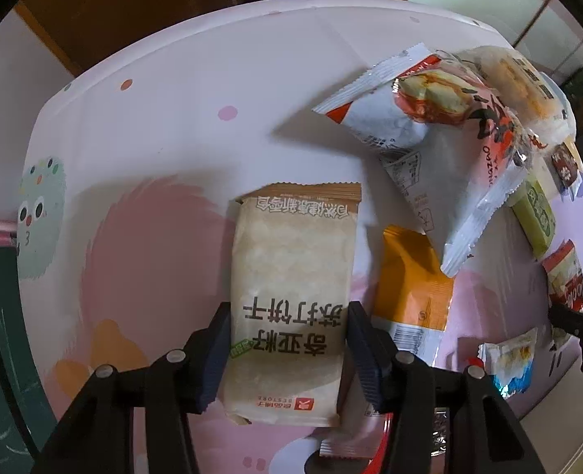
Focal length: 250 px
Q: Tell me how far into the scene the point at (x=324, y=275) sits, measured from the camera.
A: From where the picture was taken, the point at (x=324, y=275) is about 11 centimeters away.
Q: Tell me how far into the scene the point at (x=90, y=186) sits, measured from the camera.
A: From where the picture was taken, the point at (x=90, y=186) is about 13 centimeters away.
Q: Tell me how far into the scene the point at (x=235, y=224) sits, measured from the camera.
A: From where the picture was taken, the point at (x=235, y=224) is about 12 centimeters away.
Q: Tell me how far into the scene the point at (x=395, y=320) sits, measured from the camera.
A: From where the picture was taken, the point at (x=395, y=320) is about 10 centimeters away.
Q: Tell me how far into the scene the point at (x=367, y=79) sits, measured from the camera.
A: From where the picture was taken, the point at (x=367, y=79) is about 9 centimeters away.
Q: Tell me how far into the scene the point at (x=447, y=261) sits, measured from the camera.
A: From where the picture was taken, the point at (x=447, y=261) is about 10 centimeters away.
